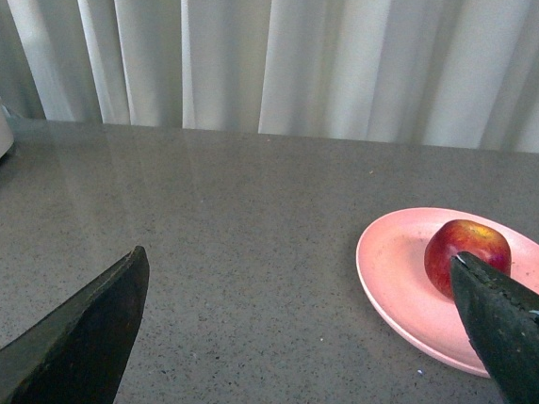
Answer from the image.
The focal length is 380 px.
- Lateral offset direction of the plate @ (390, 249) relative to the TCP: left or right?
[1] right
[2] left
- [1]
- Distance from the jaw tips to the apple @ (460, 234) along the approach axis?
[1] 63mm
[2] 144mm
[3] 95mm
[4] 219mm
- [4]
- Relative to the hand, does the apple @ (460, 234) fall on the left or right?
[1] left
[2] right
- [2]
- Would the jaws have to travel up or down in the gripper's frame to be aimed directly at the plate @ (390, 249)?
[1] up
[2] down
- [2]
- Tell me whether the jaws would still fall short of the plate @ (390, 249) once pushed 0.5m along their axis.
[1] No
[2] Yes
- [1]
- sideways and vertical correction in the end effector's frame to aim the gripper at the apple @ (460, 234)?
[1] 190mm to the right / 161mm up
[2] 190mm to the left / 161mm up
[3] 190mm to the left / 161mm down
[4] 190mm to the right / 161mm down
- [4]
